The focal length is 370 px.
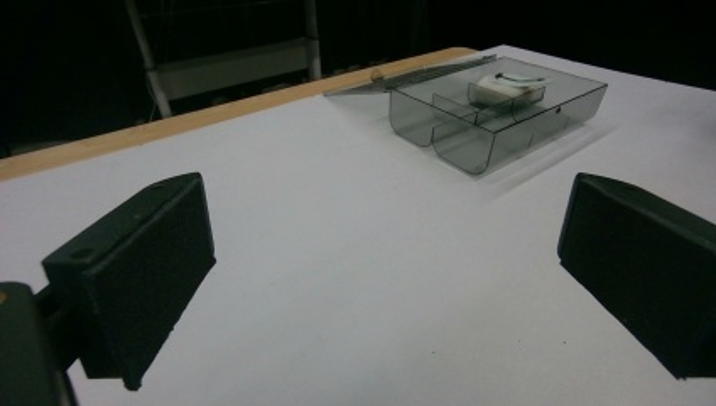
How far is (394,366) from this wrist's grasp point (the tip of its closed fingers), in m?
0.102

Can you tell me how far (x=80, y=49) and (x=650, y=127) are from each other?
1796 mm

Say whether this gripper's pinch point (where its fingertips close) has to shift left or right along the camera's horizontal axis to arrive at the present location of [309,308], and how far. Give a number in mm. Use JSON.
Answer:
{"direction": "left", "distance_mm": 37}

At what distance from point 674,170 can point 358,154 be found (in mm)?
279

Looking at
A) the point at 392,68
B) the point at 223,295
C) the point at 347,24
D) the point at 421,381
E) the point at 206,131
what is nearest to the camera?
the point at 421,381

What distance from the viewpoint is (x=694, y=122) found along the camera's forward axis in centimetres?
39.7

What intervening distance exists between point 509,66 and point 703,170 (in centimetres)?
21.5

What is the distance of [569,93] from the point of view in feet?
1.279

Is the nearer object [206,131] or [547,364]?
[547,364]

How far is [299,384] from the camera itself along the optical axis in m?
0.171

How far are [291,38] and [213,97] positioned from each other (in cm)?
51.2

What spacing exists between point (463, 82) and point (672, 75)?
0.528 meters

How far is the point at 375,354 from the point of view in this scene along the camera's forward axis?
183 mm

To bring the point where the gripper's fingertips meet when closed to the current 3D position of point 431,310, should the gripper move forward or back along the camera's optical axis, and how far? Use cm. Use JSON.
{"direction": "forward", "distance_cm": 9.2}

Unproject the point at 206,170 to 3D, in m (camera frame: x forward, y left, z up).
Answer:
(0.327, 0.135, 0.030)

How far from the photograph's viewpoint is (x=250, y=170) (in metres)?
0.326

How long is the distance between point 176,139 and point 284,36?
5.761ft

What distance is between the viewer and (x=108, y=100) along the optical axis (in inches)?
60.40

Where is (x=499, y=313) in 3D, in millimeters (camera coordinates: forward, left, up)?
(201, -78, -61)

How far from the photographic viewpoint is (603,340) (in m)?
0.187

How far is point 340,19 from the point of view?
216.4 centimetres

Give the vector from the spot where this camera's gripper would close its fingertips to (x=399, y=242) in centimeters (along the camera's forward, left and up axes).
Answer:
(13.7, -1.8, -2.5)

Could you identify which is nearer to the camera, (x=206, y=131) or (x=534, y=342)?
(x=534, y=342)

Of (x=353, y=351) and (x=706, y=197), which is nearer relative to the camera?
(x=353, y=351)

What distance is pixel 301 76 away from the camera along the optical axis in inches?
81.65

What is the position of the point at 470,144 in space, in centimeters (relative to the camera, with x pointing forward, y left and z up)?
(29.8, -9.1, 4.8)

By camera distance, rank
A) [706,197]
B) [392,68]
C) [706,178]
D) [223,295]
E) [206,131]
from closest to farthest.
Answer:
[223,295], [706,197], [706,178], [206,131], [392,68]
